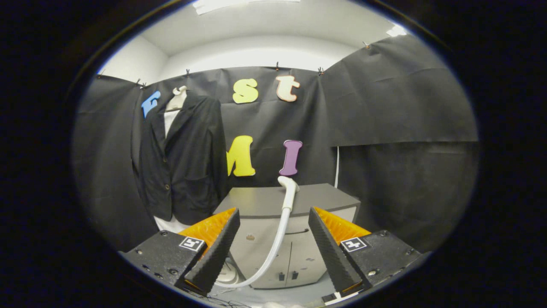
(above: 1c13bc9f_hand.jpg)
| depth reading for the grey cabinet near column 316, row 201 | 47.9 centimeters. |
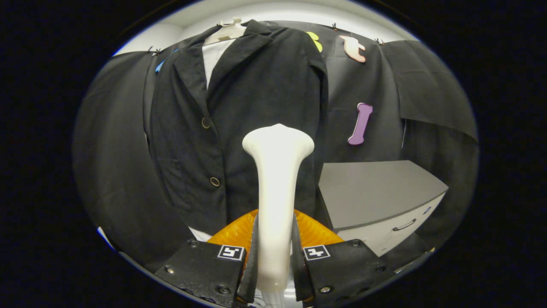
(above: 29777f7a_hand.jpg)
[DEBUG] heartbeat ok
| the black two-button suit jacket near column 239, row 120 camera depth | 22.7 centimeters. |
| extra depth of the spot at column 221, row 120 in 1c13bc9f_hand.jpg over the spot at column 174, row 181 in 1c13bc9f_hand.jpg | 11.0 centimeters. |
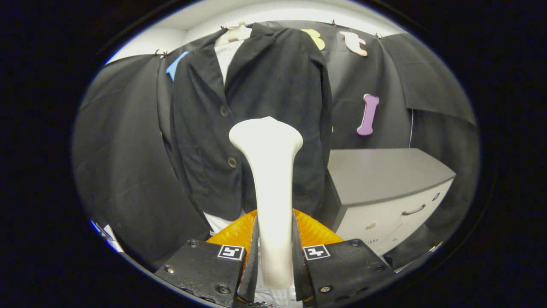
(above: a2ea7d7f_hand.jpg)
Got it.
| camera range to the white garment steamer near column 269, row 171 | 12.8 centimeters. |
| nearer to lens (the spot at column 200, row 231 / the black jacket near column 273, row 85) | The black jacket near column 273, row 85. |
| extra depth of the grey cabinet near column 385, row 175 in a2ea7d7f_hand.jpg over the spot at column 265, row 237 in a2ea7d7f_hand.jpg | 18.5 centimeters. |
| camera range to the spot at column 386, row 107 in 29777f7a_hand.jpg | 62.0 centimeters. |
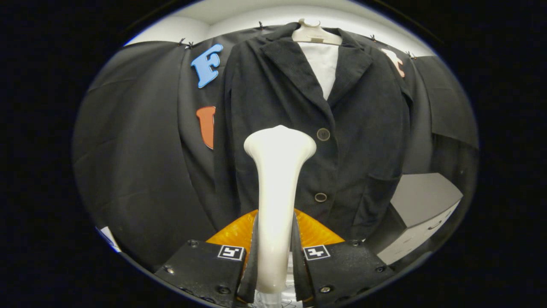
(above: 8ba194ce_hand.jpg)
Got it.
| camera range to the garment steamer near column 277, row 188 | 12.4 centimeters. |
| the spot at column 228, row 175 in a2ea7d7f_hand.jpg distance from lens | 30.2 centimeters. |
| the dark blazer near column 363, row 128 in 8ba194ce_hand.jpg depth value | 20.5 centimeters. |
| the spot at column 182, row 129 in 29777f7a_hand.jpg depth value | 22.3 centimeters. |
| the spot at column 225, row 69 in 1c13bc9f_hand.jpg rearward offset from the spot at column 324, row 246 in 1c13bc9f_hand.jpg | 79.2 centimeters. |
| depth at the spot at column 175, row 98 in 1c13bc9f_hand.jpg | 45.1 centimeters. |
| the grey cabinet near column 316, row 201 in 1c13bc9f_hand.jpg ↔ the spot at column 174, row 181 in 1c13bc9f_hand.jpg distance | 56.5 centimeters. |
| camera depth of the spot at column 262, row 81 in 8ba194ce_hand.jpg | 20.9 centimeters. |
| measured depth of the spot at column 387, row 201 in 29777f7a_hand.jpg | 23.6 centimeters. |
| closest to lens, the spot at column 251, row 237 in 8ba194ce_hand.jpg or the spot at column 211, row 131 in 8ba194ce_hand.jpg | The spot at column 251, row 237 in 8ba194ce_hand.jpg. |
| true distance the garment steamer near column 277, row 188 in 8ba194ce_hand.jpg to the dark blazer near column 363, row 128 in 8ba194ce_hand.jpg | 19.5 centimeters. |
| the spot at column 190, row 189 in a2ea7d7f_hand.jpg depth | 34.6 centimeters. |
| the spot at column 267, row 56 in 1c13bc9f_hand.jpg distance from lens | 91.0 centimeters. |
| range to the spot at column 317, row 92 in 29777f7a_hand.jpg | 22.1 centimeters. |
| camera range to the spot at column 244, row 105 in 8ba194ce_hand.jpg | 22.4 centimeters. |
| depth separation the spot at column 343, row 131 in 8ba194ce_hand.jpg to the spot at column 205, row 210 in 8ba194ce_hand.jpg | 69.2 centimeters. |
